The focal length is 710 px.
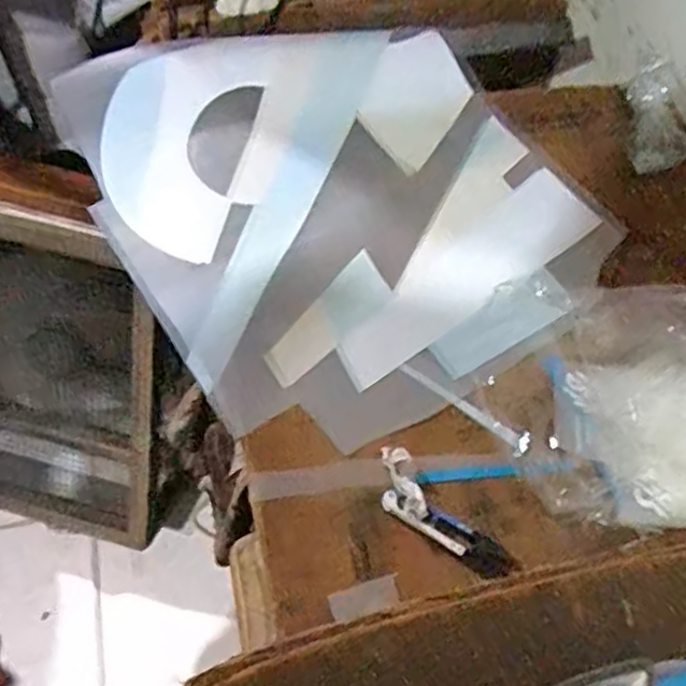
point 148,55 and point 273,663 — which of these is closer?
point 273,663

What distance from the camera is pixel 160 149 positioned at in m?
0.86

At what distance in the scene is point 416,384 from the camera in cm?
68.2

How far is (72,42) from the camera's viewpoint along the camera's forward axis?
1704 millimetres

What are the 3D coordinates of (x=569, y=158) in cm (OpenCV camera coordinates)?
(26.7, -21.7, 84.1)

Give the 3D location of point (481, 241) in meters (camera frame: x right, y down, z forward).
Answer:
(0.150, -0.111, 0.777)

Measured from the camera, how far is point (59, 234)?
1.02 meters

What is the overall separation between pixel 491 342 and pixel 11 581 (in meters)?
1.09

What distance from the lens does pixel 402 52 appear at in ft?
2.83

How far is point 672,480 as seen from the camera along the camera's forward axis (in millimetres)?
639

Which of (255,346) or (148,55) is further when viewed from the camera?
(148,55)

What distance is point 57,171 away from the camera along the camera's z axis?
119.0 centimetres

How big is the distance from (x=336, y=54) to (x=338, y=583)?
610 millimetres

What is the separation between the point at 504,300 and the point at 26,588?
1095mm

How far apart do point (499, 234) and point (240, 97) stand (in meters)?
0.34

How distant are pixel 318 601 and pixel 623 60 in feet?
2.75

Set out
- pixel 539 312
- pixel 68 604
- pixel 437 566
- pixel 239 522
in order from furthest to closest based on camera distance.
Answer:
pixel 68 604, pixel 539 312, pixel 239 522, pixel 437 566

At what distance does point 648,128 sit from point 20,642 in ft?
4.33

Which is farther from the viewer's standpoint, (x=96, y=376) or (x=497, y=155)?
(x=96, y=376)

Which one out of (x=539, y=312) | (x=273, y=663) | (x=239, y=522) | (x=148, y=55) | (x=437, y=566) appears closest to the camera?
(x=273, y=663)

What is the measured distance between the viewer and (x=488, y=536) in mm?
613

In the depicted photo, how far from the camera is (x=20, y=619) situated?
1316mm

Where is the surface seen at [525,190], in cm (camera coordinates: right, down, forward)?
(20.9, -17.4, 81.7)
